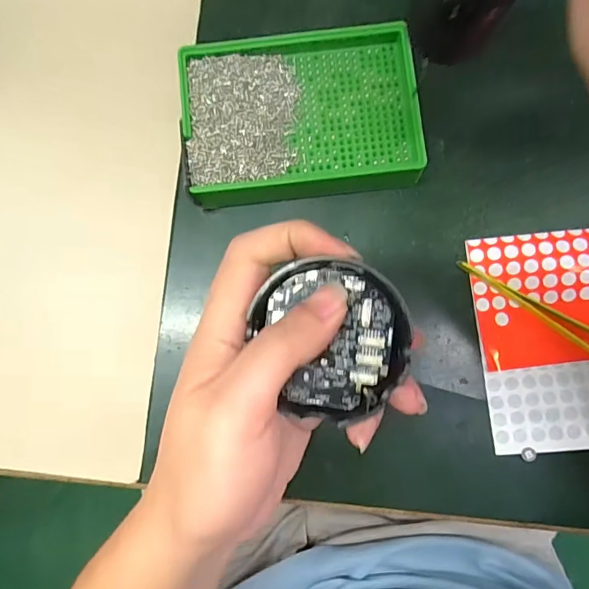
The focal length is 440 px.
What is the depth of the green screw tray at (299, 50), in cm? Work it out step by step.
Edge pixels: (182, 125), (418, 97)
True span ≈ 14.2 cm
Span in the image = √((418 - 182)² + (125 - 97)²) = 238 px
Depth = focal length × true span / span in the image = 440 × 14.2 / 238 = 26.3 cm
